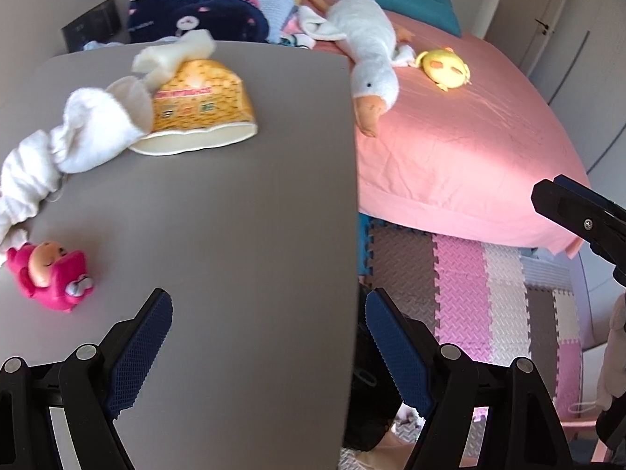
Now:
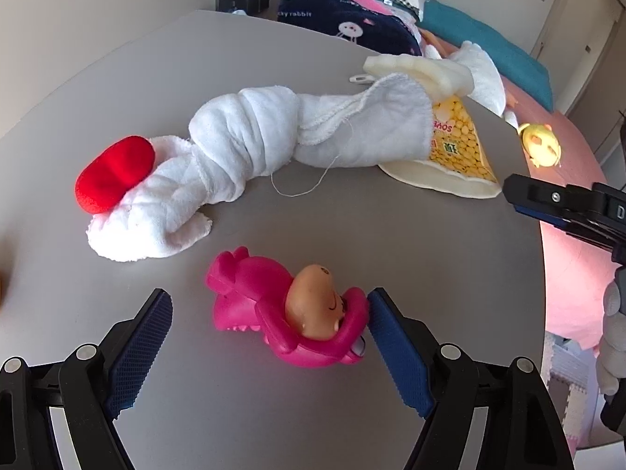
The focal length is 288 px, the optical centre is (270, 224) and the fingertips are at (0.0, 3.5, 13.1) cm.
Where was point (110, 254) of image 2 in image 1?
out of view
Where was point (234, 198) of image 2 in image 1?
[34, 213]
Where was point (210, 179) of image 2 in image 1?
[10, 207]
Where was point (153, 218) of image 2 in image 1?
out of view
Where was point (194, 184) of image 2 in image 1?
[3, 213]
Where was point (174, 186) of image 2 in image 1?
out of view
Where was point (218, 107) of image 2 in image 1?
[7, 161]
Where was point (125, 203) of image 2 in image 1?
out of view
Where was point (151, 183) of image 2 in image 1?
out of view
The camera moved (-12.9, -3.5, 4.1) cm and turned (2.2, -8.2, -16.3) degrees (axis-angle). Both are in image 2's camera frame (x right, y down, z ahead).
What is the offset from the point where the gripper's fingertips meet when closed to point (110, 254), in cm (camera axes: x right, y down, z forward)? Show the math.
Match in image 1: out of view, so can't triangulate
Estimated depth: about 12.6 cm
Right of the camera: about -7.9 cm
Down from the camera: about 1.5 cm
Offset = (right, down, depth) - fingertips = (-7.9, 1.5, 12.6) - (0.0, 3.5, 13.1) = (-7.9, -2.0, -0.5) cm
Between the fingers? no
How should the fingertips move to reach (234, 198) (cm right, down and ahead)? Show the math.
Match in image 1: (34, 213)
Lens distortion: too large to triangulate
Estimated depth: about 14.8 cm
Right of the camera = (x - centre x) * depth / focal length = (234 - 270) * 14.8 / 288 = -1.9 cm
Down from the camera = (y - centre y) * depth / focal length = (198 - 224) * 14.8 / 288 = -1.3 cm
Offset = (right, down, depth) - fingertips = (-1.9, -1.3, 14.8) - (0.0, 3.5, 13.1) = (-1.9, -4.8, 1.7) cm
Between the fingers? no
